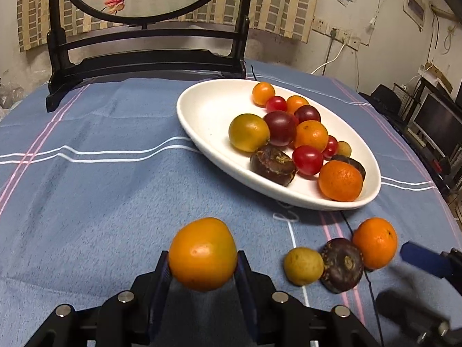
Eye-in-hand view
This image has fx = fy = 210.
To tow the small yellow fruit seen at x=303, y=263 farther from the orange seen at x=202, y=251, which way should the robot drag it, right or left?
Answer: right
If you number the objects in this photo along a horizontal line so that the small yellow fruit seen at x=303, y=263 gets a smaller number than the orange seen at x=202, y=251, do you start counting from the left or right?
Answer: right
